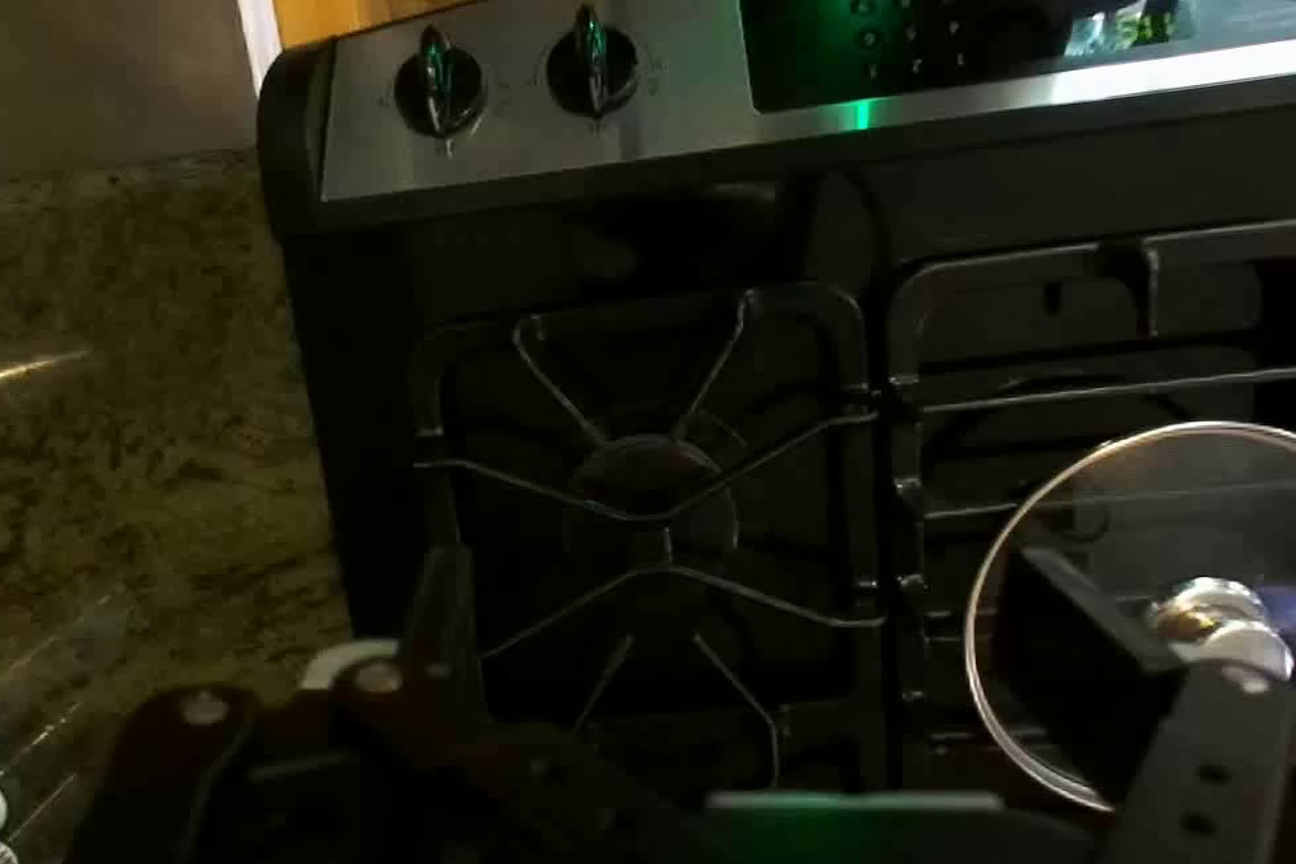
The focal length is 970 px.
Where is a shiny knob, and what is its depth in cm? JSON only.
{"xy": [437, 88], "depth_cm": 48.4}
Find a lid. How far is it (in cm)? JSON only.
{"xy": [1211, 516], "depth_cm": 44.4}
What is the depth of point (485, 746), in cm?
9.5
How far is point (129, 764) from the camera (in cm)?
9.8
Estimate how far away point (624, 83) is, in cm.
47.1
